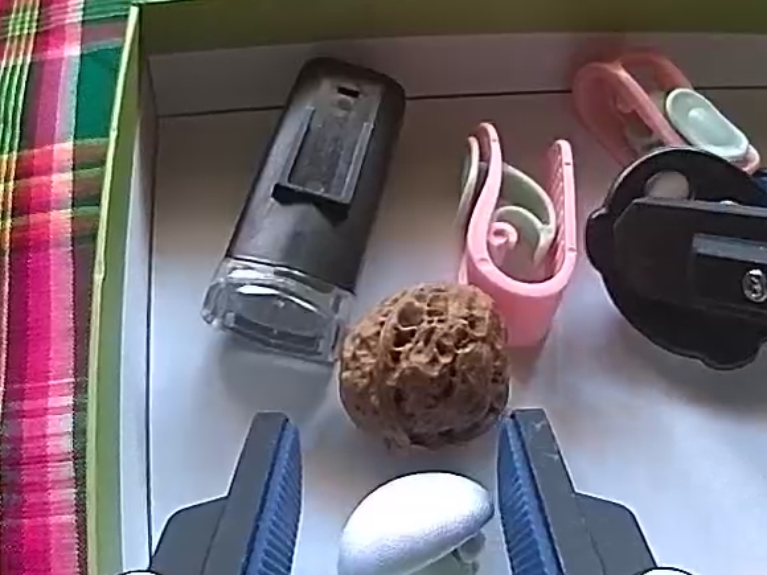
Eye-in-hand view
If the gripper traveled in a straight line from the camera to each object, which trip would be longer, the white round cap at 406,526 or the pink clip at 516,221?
the pink clip
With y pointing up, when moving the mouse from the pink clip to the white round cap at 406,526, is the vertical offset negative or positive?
negative
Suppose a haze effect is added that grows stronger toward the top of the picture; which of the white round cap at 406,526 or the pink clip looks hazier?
the pink clip
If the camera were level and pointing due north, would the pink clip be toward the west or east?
east
